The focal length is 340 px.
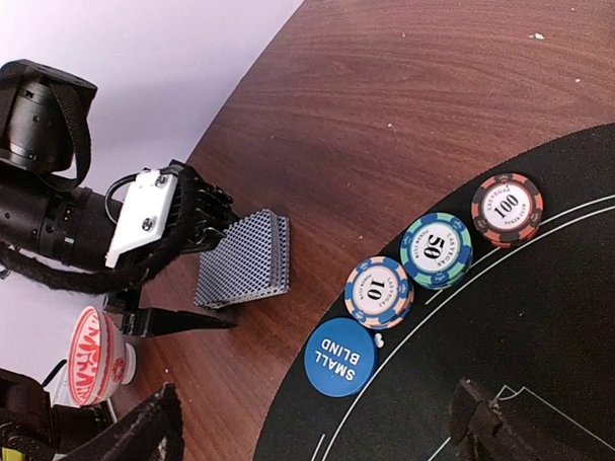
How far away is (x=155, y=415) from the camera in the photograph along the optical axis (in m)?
0.08

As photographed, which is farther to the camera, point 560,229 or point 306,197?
point 306,197

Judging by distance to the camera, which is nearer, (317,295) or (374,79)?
(317,295)

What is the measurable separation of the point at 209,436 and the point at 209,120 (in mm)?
400

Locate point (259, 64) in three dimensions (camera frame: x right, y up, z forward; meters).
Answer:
(-0.065, 0.223, 0.424)

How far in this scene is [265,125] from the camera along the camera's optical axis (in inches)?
13.77

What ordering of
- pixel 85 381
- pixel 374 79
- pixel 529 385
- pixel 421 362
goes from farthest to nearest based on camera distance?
pixel 85 381
pixel 374 79
pixel 421 362
pixel 529 385

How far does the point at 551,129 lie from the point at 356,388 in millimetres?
194

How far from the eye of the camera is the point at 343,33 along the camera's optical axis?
0.34 metres

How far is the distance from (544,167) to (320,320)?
16.6cm

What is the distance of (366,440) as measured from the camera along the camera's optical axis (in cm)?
16.6

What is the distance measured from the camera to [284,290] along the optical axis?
0.796ft

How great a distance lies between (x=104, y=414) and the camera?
0.33m

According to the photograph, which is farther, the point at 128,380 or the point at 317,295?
the point at 128,380

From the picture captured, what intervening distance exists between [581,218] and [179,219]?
0.667ft

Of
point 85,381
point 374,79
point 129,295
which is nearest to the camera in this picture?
point 129,295

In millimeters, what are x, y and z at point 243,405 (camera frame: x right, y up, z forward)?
(-47, -129, 228)

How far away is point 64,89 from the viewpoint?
150 mm

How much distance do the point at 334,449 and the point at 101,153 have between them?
436 millimetres

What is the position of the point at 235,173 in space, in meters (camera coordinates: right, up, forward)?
(-0.074, 0.058, 0.347)

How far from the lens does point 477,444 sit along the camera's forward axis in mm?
76

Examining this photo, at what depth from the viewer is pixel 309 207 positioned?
0.866 feet

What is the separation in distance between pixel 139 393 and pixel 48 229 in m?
0.22
